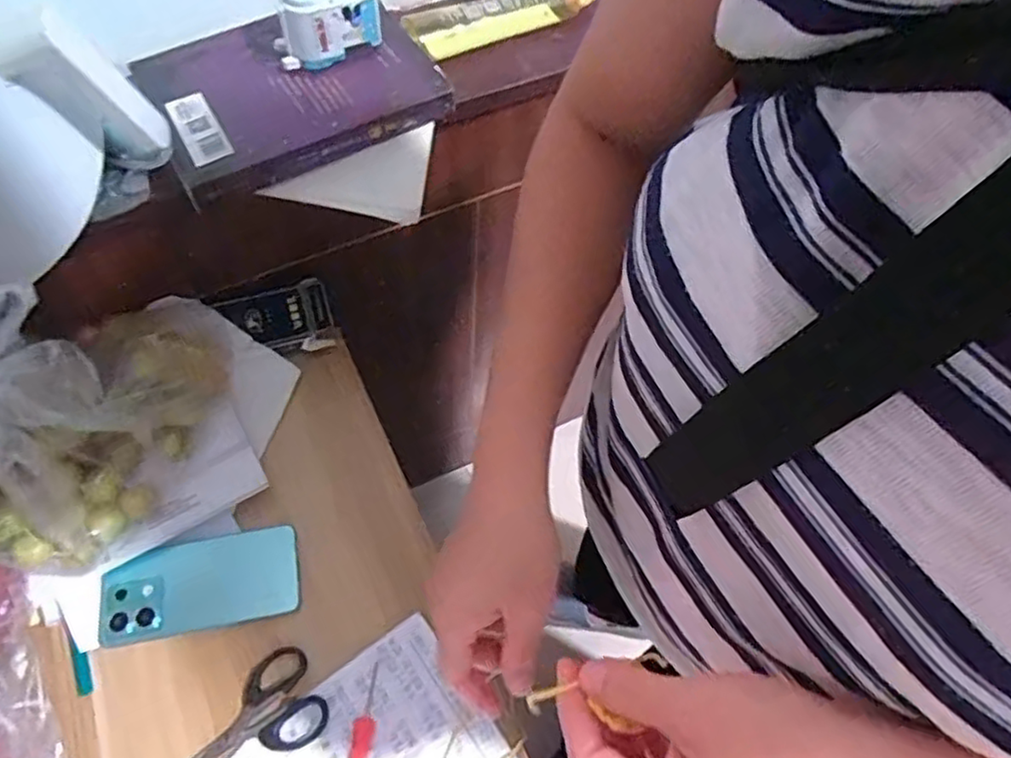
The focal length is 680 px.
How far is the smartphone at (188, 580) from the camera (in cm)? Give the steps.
Opposite edges: (100, 605), (299, 566)
Actual size across the view ≈ 17.0 cm
Size in the image = √((299 − 100)² + (605 − 566)²) = 203 px
Depth = focal length × actual size / size in the image = 680 × 17.0 / 203 = 56.9 cm
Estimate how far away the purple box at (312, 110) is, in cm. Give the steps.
Opposite edges: (172, 166), (444, 74)
Actual size across the view ≈ 25.2 cm
Size in the image = √((444 − 172)² + (166 − 74)²) = 287 px
Depth = focal length × actual size / size in the image = 680 × 25.2 / 287 = 59.7 cm
